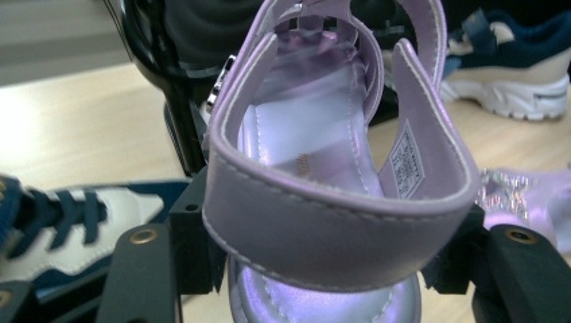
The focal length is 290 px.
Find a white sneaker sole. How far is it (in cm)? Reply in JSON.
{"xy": [520, 101], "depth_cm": 32.4}
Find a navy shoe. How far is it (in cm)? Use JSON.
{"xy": [508, 58], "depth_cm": 30.8}
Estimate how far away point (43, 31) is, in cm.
110.1
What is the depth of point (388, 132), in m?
0.319
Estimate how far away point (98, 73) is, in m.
0.432
